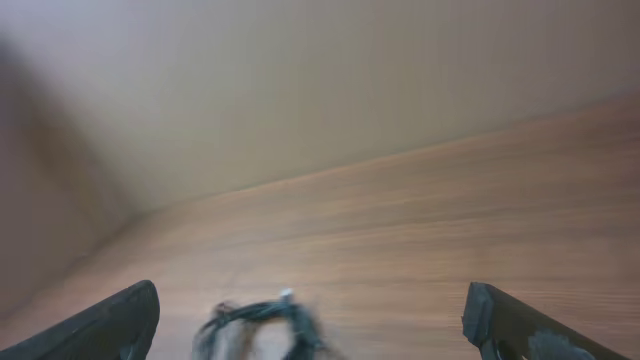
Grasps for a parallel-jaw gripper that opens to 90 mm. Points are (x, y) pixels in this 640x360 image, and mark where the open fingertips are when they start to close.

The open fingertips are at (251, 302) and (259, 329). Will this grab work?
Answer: Yes

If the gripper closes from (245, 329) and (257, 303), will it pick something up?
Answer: Yes

